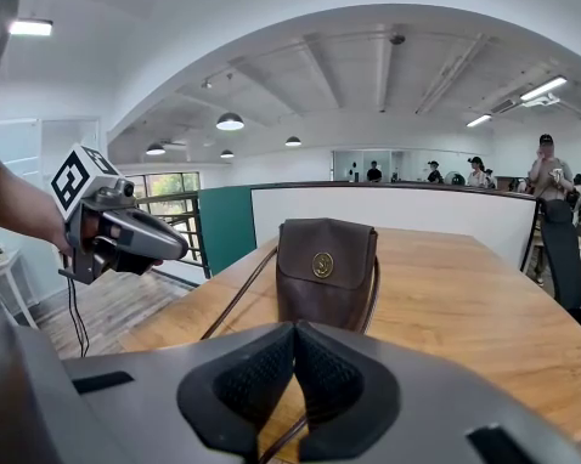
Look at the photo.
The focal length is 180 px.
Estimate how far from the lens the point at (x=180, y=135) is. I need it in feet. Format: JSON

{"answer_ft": 17}

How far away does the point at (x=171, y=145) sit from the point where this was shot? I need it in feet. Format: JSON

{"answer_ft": 17}

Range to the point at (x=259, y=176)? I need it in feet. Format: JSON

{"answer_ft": 22}

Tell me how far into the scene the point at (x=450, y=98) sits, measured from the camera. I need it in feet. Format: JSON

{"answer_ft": 11}

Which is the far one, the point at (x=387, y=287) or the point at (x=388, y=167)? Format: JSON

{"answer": "point at (x=388, y=167)"}

